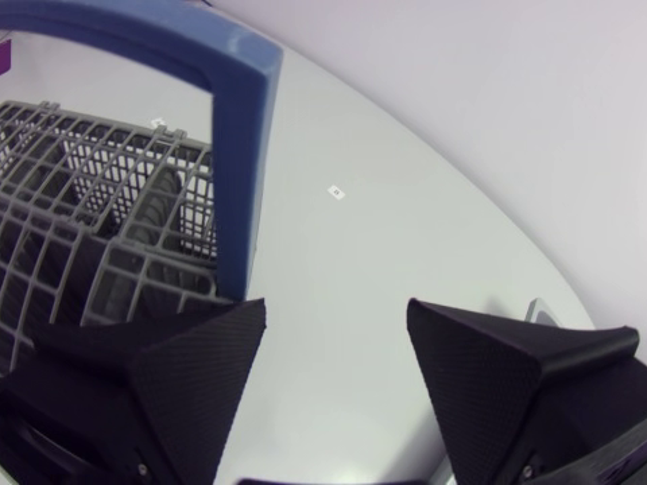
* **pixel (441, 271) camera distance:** 34 centimetres
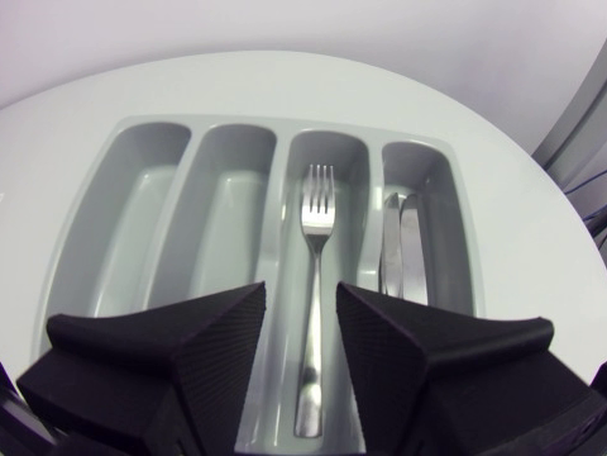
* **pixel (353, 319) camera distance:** 8 centimetres
